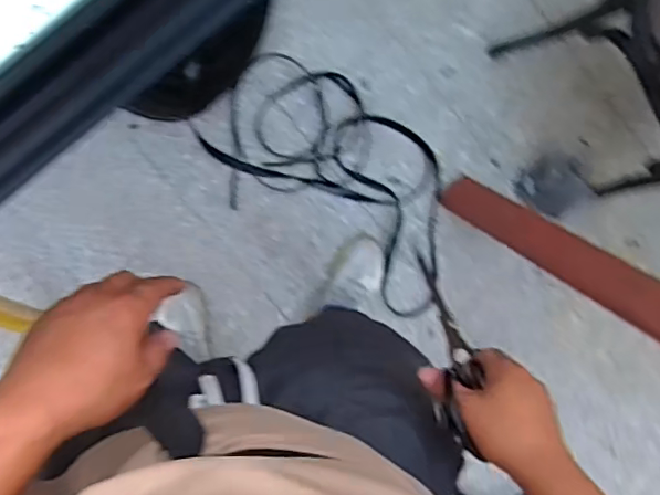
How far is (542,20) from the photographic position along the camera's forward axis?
1.50m

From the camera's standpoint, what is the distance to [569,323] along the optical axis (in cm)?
157.6

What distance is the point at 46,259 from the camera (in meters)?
1.36

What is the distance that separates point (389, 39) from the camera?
1477mm

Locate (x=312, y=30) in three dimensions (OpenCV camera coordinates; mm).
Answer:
(-41, -479, 1413)

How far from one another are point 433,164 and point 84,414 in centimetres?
120.3

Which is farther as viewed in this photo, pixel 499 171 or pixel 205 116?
pixel 499 171

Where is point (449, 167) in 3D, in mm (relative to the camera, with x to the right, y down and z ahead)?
(271, -184, 1504)

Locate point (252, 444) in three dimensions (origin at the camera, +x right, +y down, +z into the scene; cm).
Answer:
(-5.1, 13.0, 41.6)

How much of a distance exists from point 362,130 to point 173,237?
0.48 meters

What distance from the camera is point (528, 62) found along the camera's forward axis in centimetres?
155.2

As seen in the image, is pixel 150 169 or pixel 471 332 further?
pixel 471 332

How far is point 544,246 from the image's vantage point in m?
1.38

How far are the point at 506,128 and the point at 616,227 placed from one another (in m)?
0.35

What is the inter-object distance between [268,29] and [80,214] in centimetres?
58.1

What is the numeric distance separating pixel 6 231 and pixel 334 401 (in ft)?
3.32

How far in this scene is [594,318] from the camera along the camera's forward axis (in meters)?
1.56

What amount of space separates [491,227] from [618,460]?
2.297 feet

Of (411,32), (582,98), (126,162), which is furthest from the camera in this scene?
(582,98)

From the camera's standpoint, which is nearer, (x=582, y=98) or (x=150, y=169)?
(x=150, y=169)

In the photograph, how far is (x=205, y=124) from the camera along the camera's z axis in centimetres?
136.6

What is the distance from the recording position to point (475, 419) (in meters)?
0.58

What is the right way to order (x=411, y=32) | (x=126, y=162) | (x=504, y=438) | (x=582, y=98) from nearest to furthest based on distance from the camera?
(x=504, y=438), (x=126, y=162), (x=411, y=32), (x=582, y=98)
